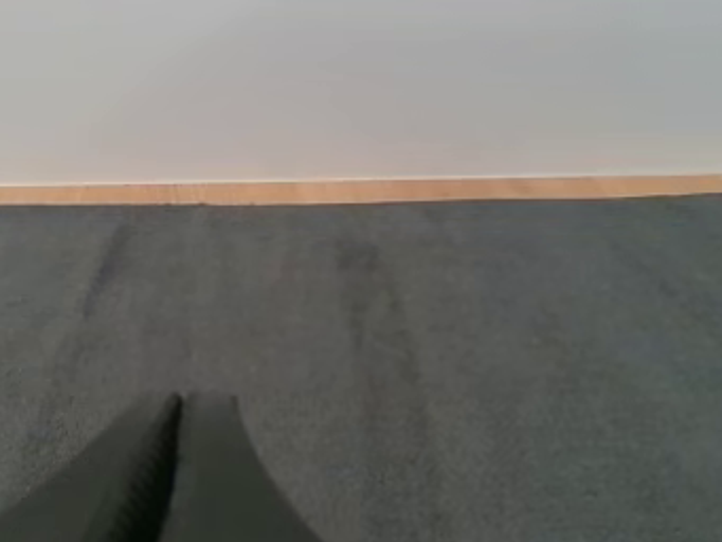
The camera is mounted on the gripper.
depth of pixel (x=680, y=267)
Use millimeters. I'd say 440 mm.
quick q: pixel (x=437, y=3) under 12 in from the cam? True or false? false
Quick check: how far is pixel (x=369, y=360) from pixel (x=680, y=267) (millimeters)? My estimate is 188 mm.
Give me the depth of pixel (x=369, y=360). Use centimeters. I'd say 34.8 cm.
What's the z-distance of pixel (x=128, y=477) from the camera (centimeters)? 9.1 cm.
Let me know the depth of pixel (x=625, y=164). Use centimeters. 52.2 cm or so.
